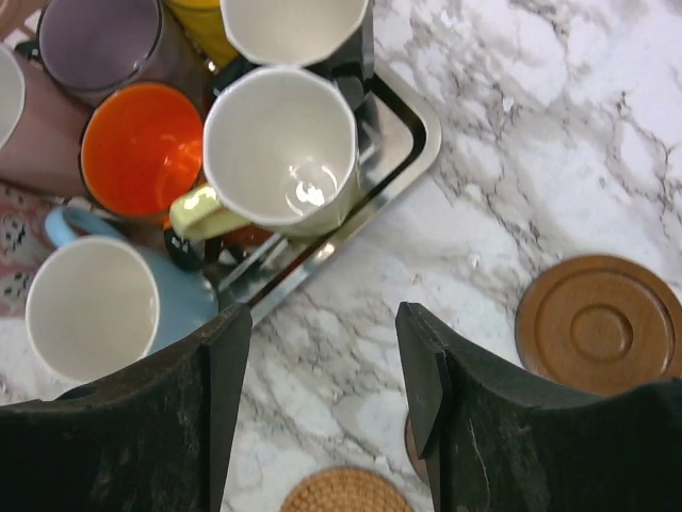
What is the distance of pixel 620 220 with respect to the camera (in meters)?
0.299

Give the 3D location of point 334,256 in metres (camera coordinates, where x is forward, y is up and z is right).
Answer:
(0.323, 0.001, -0.007)

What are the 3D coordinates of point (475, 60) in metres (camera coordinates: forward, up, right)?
(0.327, 0.155, 0.104)

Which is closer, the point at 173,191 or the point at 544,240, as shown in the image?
the point at 544,240

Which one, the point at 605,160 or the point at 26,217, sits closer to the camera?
the point at 26,217

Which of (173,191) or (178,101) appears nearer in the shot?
(178,101)

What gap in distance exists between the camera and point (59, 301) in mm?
248

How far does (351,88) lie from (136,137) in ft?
0.506

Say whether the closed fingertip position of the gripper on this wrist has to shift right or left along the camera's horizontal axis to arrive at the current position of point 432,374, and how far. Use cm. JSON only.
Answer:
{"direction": "right", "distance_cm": 2.7}

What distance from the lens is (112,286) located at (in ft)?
0.869

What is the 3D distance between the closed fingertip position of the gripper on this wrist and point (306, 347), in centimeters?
17.7

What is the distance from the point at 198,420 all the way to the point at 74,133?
10.67 inches

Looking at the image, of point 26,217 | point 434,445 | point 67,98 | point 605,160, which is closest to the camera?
point 434,445

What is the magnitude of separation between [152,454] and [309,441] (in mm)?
261

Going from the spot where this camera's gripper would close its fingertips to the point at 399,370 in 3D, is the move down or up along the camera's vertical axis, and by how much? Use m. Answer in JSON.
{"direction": "down", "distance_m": 0.064}

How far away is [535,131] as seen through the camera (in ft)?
1.030

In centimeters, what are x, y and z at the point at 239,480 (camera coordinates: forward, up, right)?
(31.2, -16.7, -7.8)

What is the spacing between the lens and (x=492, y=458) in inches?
2.43

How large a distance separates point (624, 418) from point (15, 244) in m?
0.304

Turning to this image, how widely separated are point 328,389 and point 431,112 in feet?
0.727

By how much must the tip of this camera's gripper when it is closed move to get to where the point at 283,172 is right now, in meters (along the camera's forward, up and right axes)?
(0.087, 0.066, -0.026)

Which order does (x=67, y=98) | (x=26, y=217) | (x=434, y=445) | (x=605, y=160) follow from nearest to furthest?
(x=434, y=445), (x=26, y=217), (x=67, y=98), (x=605, y=160)

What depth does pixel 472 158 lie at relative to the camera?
1.043 ft

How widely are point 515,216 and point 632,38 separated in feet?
0.533

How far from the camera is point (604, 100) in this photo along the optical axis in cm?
31.0

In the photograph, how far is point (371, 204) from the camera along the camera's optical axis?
314 millimetres

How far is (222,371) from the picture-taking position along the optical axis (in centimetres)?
11.1
